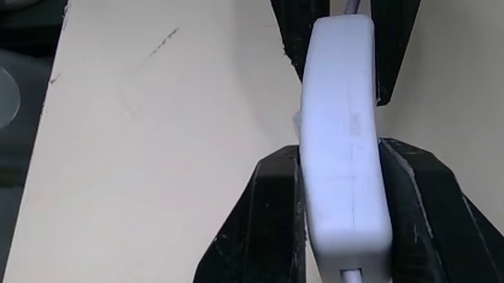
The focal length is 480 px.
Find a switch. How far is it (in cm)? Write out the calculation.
Position in the image: (341, 152)
Opposite edges: (301, 157), (378, 150)
Apparent size = sqrt((378 - 301)^2 + (157 - 150)^2) = 77 px
Actual size ≈ 1.3 cm
Depth = focal length * actual size / apparent size = 480 * 1.3 / 77 = 8.1 cm
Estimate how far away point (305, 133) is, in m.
0.086
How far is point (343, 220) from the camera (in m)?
0.074
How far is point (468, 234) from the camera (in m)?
0.067
